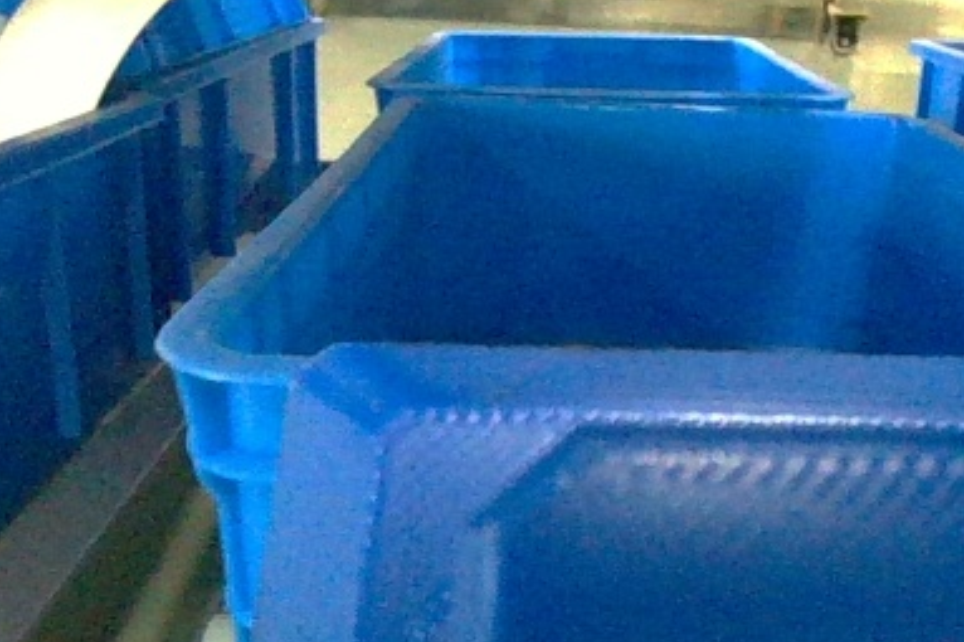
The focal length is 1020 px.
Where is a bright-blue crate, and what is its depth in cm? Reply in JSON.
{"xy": [655, 69], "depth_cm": 103.0}
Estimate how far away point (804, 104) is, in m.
0.627
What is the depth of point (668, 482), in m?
0.088
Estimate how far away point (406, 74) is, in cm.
76.4
